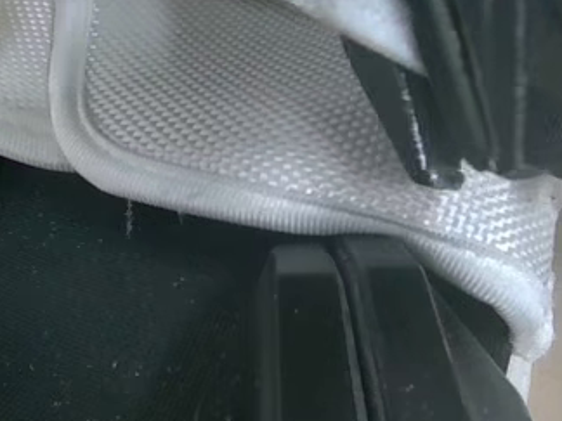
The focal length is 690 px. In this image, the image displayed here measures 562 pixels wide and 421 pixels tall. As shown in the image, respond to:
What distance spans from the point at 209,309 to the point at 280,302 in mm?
30

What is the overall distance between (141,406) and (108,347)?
0.42 inches

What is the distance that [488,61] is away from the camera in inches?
2.53

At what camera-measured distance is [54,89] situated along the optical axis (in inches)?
3.98

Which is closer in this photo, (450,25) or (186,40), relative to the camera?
(450,25)

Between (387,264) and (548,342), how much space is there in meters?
0.044

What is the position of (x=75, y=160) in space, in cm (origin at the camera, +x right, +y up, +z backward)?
(-2.9, 0.7, -9.6)

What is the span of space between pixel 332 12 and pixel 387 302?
0.093 feet

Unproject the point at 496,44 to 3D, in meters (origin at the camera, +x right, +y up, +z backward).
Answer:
(0.020, 0.015, -0.063)

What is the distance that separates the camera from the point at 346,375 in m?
0.060

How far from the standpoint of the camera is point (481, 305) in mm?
93

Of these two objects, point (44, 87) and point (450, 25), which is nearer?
point (450, 25)

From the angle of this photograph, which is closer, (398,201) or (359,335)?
(359,335)

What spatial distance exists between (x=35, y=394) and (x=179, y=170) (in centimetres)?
3.7

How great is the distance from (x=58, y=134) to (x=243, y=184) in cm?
2.9

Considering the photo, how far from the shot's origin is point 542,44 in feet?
0.211

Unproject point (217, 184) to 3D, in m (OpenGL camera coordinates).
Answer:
(-0.009, 0.004, -0.092)

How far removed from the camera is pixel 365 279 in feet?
0.226

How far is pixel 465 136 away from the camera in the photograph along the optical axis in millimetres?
69

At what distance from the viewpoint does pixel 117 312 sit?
0.098 m

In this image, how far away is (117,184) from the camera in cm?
9.4
